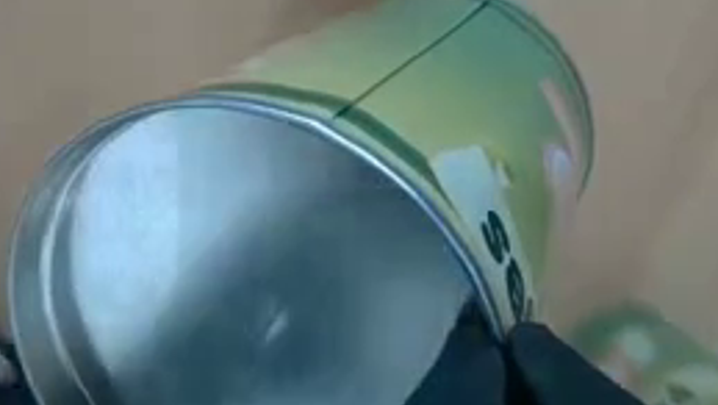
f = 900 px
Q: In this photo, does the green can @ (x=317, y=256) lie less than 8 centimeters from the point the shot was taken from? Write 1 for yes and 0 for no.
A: 0
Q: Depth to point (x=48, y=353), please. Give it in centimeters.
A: Approximately 13.6 centimeters.
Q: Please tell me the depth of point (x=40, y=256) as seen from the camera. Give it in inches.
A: Approximately 5.2 inches.
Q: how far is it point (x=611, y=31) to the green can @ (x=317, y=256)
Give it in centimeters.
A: Approximately 23.4 centimeters.
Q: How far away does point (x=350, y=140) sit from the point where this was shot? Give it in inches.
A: Approximately 4.1 inches.
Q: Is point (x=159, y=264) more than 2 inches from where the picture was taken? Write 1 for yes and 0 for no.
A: 1
